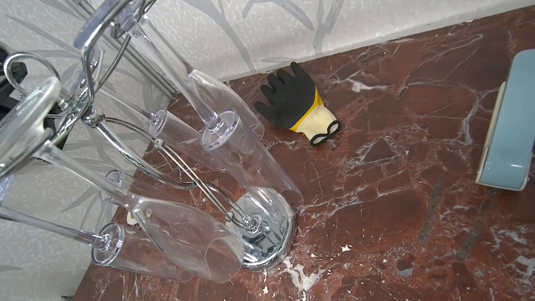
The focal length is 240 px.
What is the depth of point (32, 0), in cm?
62.8
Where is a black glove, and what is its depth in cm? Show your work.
Position in the image: (295, 111)
Opposite edges: (274, 123), (317, 92)
Apparent size = sqrt((317 - 274)**2 + (123 - 92)**2) = 53 px
Physical size ~ 10.4 cm
Distance = focal length * physical size / apparent size = 240 * 10.4 / 53 = 47.1 cm
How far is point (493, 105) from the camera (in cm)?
33.1
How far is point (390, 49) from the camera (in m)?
0.463
